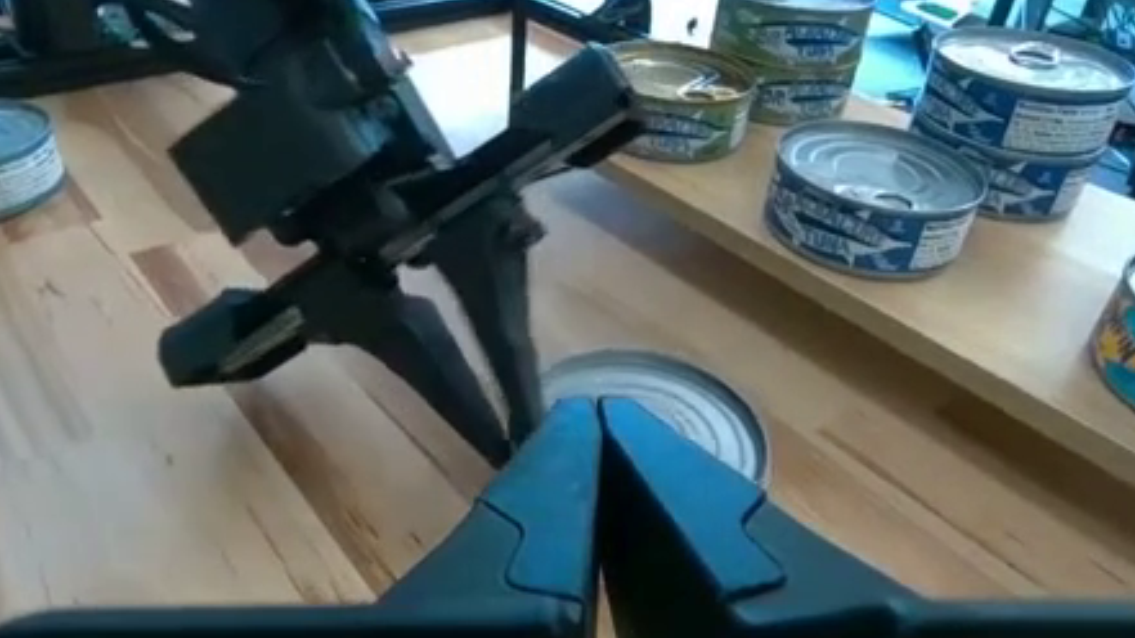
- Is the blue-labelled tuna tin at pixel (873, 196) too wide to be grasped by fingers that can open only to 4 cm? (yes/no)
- yes
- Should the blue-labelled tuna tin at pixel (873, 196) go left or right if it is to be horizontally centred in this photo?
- left
